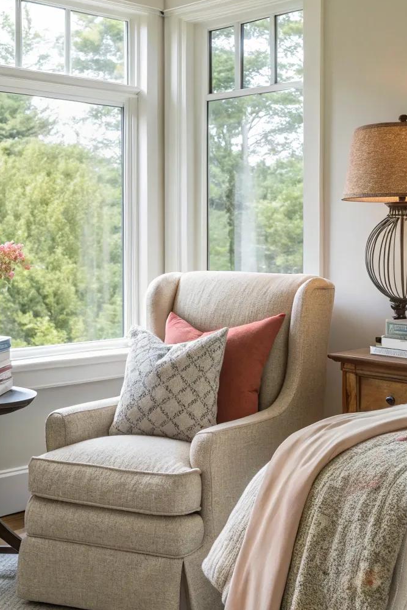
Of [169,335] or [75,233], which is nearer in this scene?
[169,335]

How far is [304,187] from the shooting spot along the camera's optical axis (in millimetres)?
3549

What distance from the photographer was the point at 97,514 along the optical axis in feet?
8.38

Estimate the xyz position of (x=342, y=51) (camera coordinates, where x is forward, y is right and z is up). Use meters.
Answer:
(3.42, 0.57, 1.04)

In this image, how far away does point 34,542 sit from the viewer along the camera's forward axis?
2650 millimetres

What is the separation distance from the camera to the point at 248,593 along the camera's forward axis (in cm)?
180

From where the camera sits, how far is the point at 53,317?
12.5 ft

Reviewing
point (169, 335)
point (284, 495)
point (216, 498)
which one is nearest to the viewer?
point (284, 495)

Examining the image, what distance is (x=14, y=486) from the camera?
3609mm

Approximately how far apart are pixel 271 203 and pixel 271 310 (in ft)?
2.72

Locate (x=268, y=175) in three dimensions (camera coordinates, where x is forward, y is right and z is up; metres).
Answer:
(3.82, 0.30, 0.59)

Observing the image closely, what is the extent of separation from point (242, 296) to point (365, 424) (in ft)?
4.28

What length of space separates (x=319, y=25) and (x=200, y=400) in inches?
66.8

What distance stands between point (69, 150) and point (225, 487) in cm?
194

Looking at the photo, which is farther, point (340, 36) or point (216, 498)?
point (340, 36)

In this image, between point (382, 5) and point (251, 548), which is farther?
point (382, 5)

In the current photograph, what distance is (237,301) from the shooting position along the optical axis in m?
3.24

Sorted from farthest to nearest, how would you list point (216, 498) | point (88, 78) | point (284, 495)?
point (88, 78) → point (216, 498) → point (284, 495)

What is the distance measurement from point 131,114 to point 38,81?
56cm

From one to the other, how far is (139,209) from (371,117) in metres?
1.29

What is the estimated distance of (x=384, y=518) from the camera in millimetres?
1606

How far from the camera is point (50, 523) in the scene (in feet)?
8.59

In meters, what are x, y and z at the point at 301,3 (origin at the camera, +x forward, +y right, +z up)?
(3.64, 0.43, 1.32)
